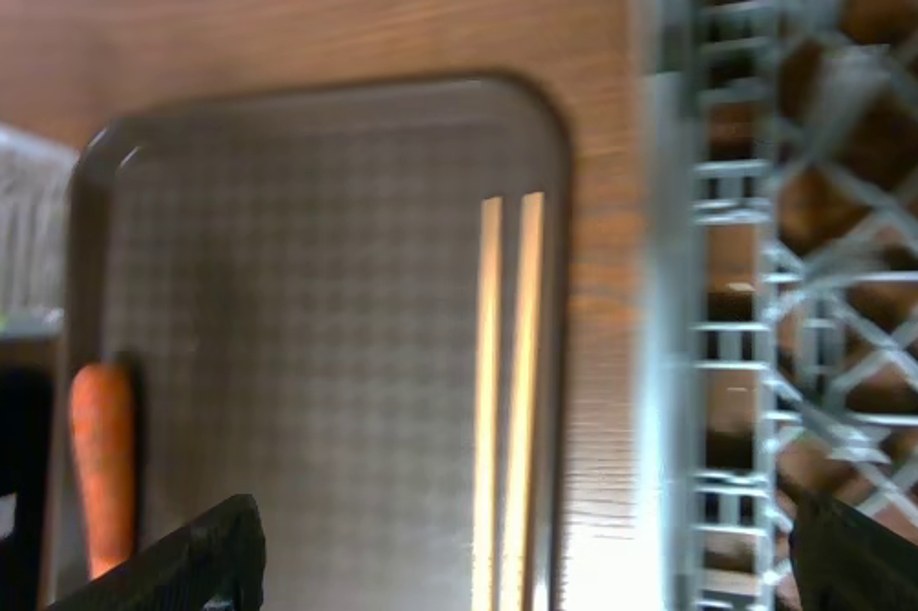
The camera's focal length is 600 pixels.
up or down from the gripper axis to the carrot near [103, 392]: Down.
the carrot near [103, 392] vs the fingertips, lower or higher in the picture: Higher.
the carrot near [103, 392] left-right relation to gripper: Left.
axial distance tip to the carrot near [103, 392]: 21 cm.
